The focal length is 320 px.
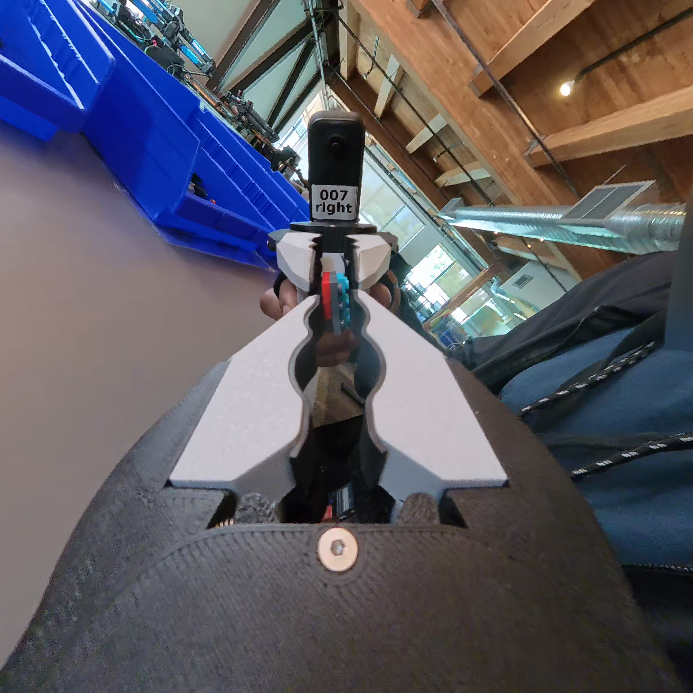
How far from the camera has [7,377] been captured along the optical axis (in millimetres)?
144

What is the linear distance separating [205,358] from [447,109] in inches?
207.12

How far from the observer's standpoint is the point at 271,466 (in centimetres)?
6.8

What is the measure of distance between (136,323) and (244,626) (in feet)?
0.762

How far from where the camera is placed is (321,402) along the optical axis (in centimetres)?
45.9

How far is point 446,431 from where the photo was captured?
0.075m

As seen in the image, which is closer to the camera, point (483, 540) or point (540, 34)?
point (483, 540)

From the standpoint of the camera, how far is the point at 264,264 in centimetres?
50.4

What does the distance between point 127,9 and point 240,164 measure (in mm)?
2073

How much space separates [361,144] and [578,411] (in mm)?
259

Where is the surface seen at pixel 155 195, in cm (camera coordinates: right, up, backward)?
(-20.5, 16.2, -33.3)

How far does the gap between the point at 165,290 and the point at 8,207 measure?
0.356ft

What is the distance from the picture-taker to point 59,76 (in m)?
0.297

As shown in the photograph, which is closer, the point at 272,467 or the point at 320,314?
the point at 272,467

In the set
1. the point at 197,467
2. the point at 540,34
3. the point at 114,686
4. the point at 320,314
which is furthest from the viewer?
the point at 540,34

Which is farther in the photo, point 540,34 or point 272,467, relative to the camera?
point 540,34

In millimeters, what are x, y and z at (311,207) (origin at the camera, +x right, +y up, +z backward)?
(-31, 123, -281)

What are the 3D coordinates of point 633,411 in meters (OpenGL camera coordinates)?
(0.188, -0.042, -0.223)

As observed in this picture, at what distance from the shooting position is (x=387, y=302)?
24.3 cm

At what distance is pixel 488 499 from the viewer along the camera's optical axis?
6.3cm

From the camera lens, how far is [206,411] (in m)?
0.079

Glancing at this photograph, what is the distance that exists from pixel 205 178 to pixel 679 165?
446.7 centimetres

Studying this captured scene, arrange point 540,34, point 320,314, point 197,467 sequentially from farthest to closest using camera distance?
point 540,34 → point 320,314 → point 197,467
